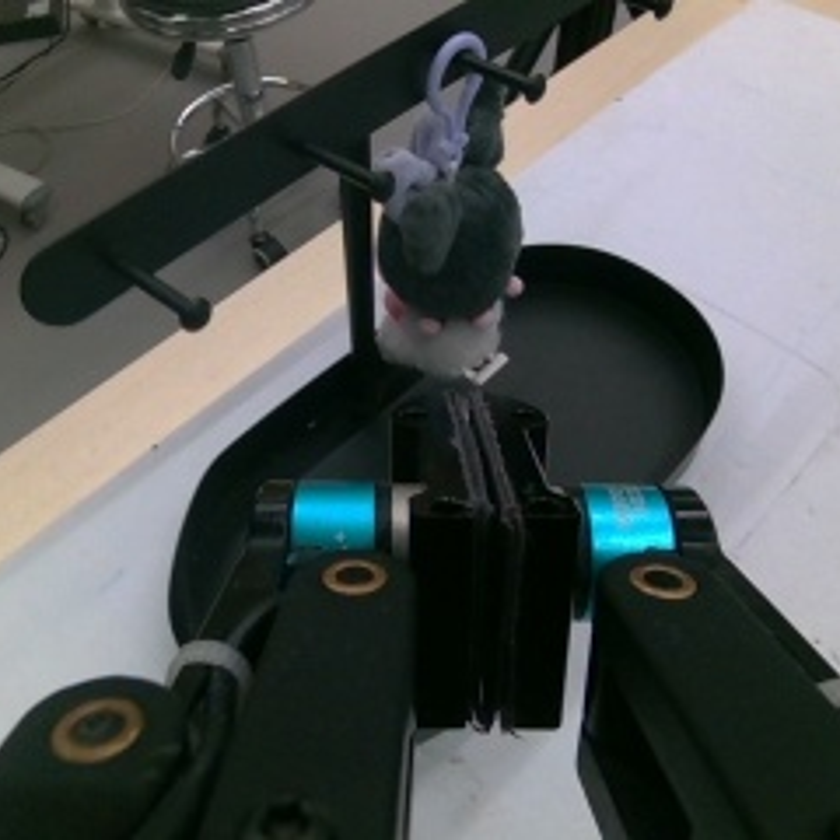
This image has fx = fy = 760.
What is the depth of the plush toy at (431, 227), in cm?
28.8
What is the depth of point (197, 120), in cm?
153.2
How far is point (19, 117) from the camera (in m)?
1.670
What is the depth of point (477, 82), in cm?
26.2
